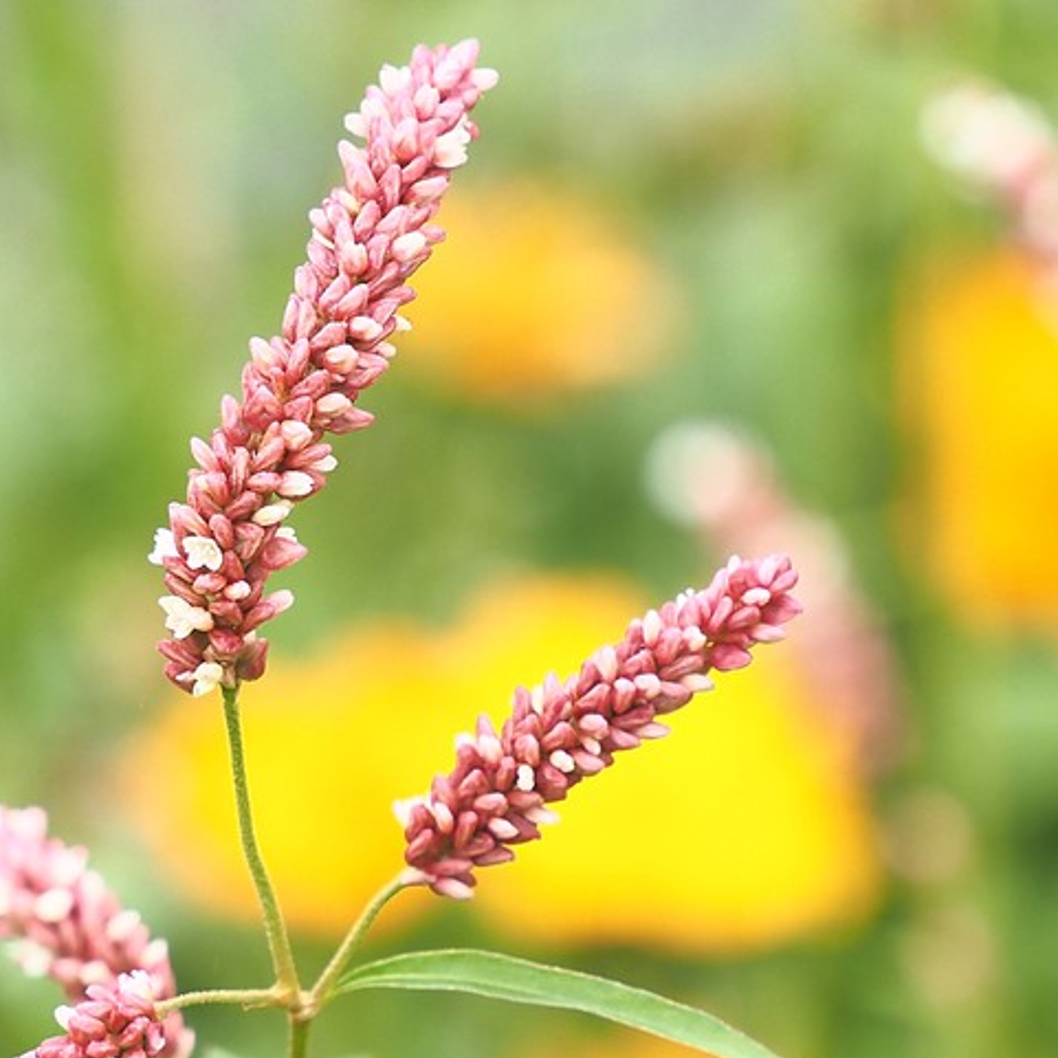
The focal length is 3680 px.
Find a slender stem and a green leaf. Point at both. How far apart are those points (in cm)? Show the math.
Slender stem: at (256, 854), depth ~ 22.6 cm
Green leaf: at (570, 997), depth ~ 22.5 cm
Gap across the image ~ 2.1 cm
Depth gap = 22.6 - 22.5 = 0.1 cm
Total distance = sqrt(gap across the image**2 + depth gap**2) = sqrt(2.1**2 + 0.1**2) = 2.1 cm
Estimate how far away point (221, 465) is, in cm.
21.7
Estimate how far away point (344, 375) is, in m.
0.215
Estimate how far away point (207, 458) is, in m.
0.217
